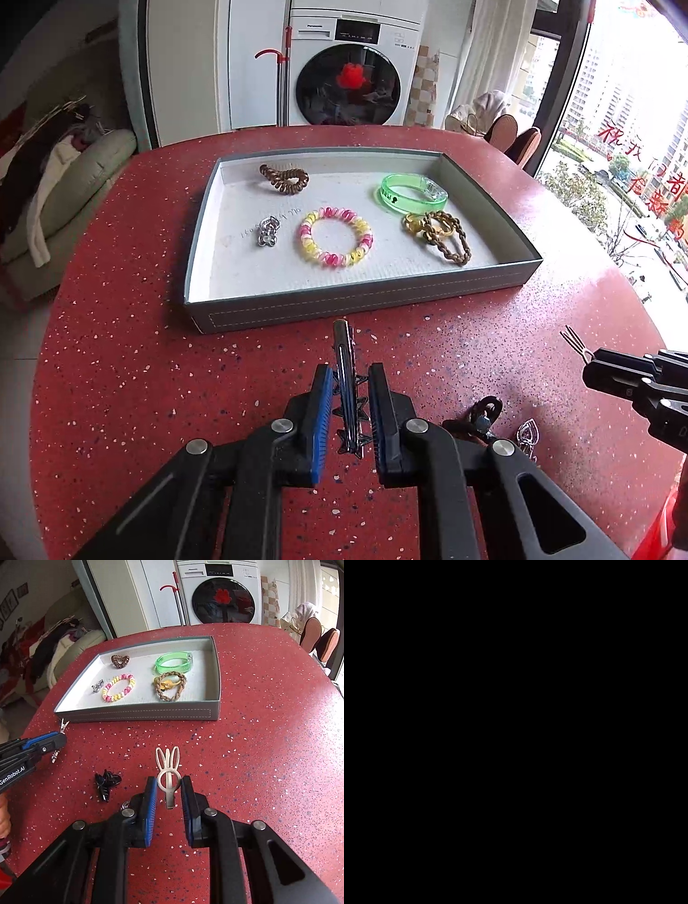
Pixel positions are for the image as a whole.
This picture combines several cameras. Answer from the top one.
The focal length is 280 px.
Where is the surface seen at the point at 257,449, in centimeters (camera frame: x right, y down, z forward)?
(-2.4, 4.5, 6.3)

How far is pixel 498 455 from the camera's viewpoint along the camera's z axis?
56 mm

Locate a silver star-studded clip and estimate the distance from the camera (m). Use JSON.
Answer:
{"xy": [347, 390], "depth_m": 0.119}

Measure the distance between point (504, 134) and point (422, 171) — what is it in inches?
30.22

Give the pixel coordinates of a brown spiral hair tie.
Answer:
[284,179]

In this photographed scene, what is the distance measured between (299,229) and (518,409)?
0.764 ft

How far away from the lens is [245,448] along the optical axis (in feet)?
0.206

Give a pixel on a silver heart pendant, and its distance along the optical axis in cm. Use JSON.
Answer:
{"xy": [528, 434], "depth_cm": 13.7}

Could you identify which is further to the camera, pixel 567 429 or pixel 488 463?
pixel 567 429

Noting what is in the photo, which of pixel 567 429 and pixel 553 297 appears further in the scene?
pixel 553 297

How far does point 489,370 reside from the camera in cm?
17.5

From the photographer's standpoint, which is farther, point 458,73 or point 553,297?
point 458,73

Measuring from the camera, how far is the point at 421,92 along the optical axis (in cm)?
120.1

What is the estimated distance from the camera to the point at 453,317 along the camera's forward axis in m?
0.205

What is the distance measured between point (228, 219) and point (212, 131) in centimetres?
89.4

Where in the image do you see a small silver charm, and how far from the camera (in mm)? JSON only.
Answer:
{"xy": [267, 231], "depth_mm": 232}

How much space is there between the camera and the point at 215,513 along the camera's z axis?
0.158 feet

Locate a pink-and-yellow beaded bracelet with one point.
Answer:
[335,242]

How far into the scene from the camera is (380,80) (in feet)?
3.523

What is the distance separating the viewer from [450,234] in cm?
25.4

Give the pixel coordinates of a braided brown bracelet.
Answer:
[441, 237]

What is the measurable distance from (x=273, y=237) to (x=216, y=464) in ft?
0.637

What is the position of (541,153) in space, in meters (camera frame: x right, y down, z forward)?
(0.908, -0.610, 0.966)
